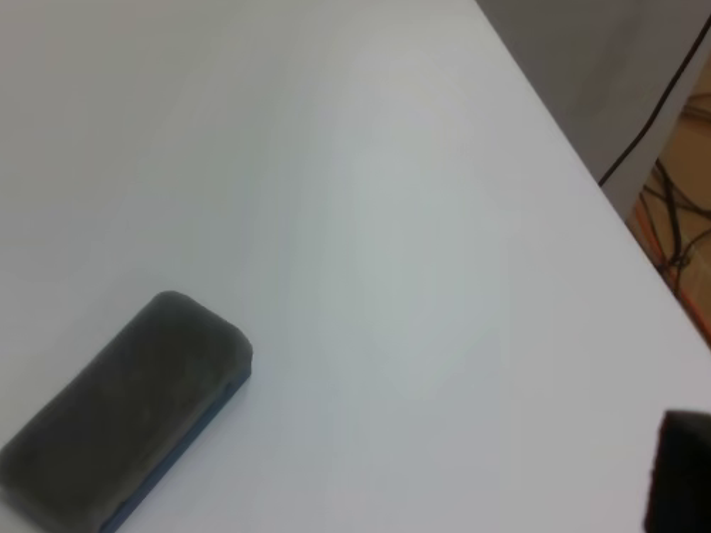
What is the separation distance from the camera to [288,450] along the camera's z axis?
29.8cm

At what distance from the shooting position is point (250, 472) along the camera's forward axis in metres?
0.293

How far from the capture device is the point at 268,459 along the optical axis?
11.64 inches

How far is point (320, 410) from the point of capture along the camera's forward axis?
309 millimetres

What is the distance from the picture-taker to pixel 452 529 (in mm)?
282

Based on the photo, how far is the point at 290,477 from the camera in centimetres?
29.2
